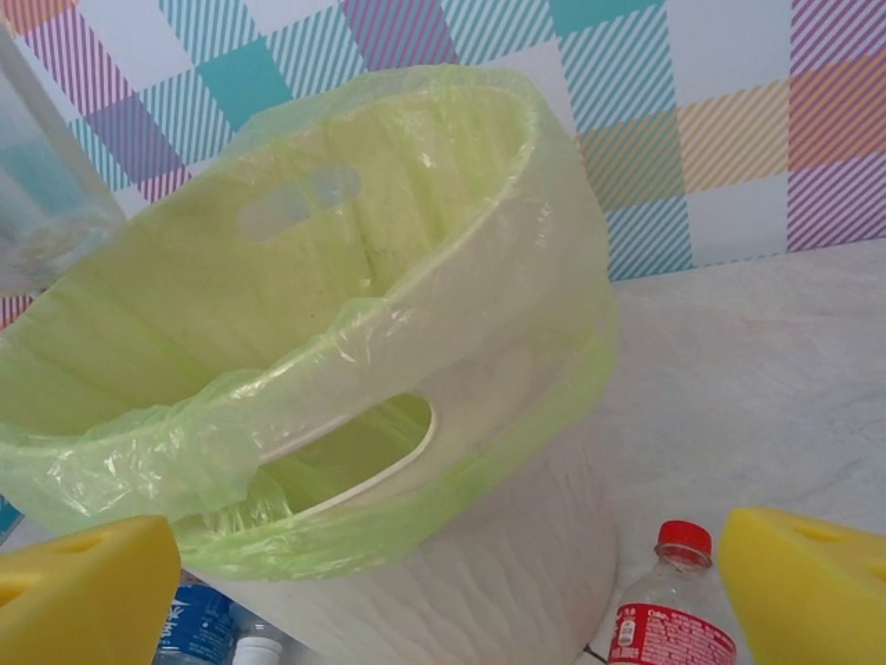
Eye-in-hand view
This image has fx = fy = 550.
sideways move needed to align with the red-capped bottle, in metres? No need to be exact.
0.12m right.

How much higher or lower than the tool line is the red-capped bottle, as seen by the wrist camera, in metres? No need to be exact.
0.18m down.

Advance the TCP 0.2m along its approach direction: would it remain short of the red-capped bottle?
nope

